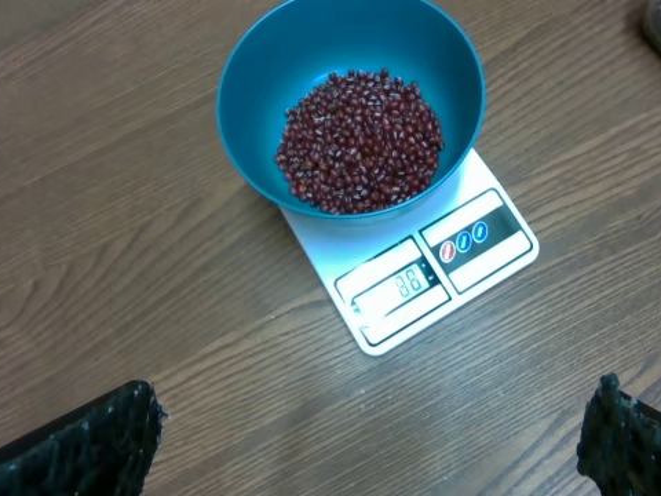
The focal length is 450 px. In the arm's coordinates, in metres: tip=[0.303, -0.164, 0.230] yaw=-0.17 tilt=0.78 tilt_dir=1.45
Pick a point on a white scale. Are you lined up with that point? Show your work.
White scale: pixel (405, 267)
Going straight down, the gripper lands at: (392, 401)
Error right in the picture ≈ 0.010 m
Error up in the picture ≈ 0.093 m
Picture right, in the arm's axes = (cos(yaw), sin(yaw)) = (cos(-0.17), sin(-0.17)) = (0.986, -0.169)
Picture up, in the arm's axes = (-sin(yaw), cos(yaw)) = (0.169, 0.986)
Move = error right × picture right + error up × picture up = 0.010 × (0.986, -0.169) + 0.093 × (0.169, 0.986) = (0.026, 0.090) m
Target = tip + move = (0.303, -0.164) + (0.026, 0.090) = (0.329, -0.074) m
Length of the move = √(0.026² + 0.090²) = 0.094 m
Lined up (within 0.02 m)? 0.094 ≥ 0.02, so no
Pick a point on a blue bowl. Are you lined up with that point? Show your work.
Blue bowl: pixel (316, 39)
Going straight down, the gripper lands at: (392, 401)
Error right in the picture ≈ -0.053 m
Error up in the picture ≈ 0.250 m
Picture right, in the arm's axes = (cos(yaw), sin(yaw)) = (cos(-0.17), sin(-0.17)) = (0.986, -0.169)
Picture up, in the arm's axes = (-sin(yaw), cos(yaw)) = (0.169, 0.986)
Move = error right × picture right + error up × picture up = -0.053 × (0.986, -0.169) + 0.250 × (0.169, 0.986) = (-0.010, 0.255) m
Target = tip + move = (0.303, -0.164) + (-0.010, 0.255) = (0.293, 0.091) m
Length of the move = √((-0.010)² + 0.255²) = 0.255 m
Lined up (within 0.02 m)? 0.255 ≥ 0.02, so no
